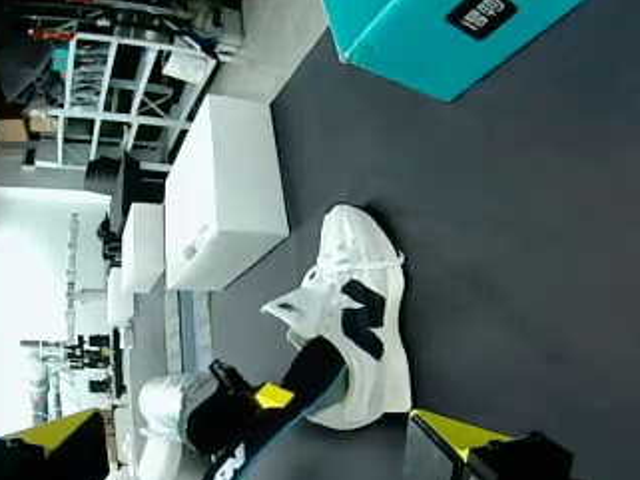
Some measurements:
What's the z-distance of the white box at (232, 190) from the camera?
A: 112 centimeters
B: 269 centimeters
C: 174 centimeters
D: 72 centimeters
D
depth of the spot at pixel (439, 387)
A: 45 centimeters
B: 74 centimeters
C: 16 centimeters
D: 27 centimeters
A
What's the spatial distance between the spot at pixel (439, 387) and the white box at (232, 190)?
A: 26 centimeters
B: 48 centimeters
B
